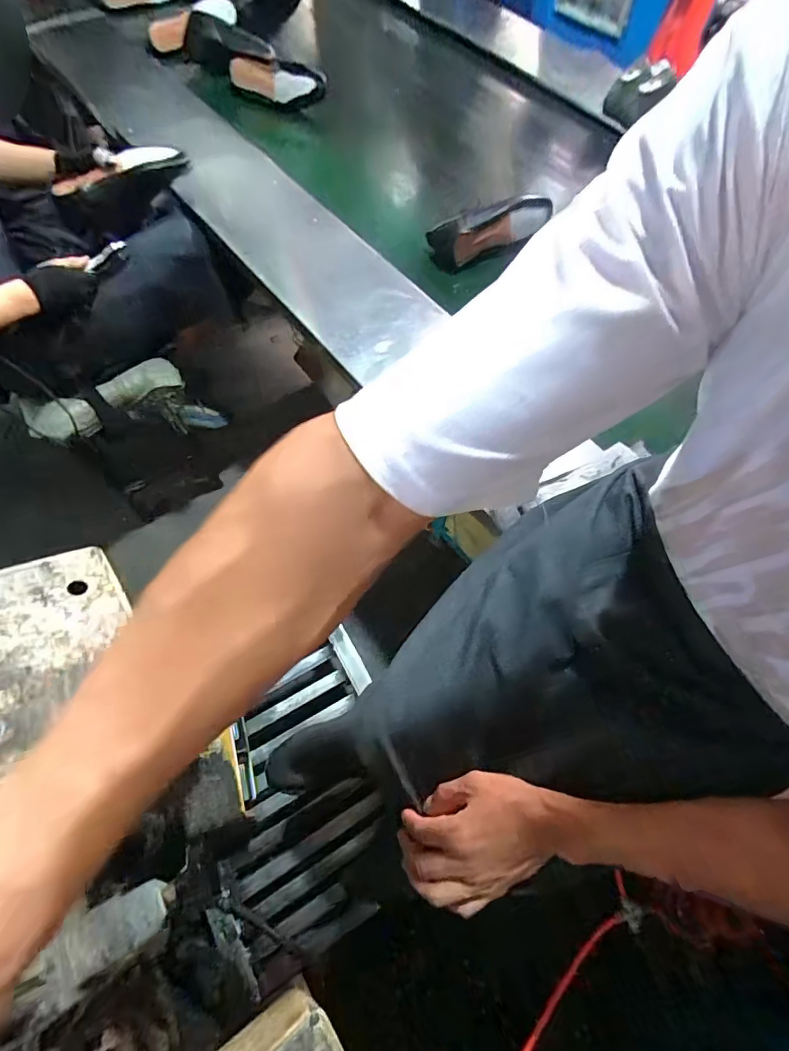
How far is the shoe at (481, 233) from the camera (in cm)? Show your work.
Opposite edges: (430, 256), (551, 202)
Real size across the view ≈ 26.5 cm
Apparent size = √((551 - 430)² + (256 - 202)²) = 133 px
Focal length ≈ 490 px
Depth = focal length × real size / apparent size = 490 × 26.5 / 133 = 97.6 cm
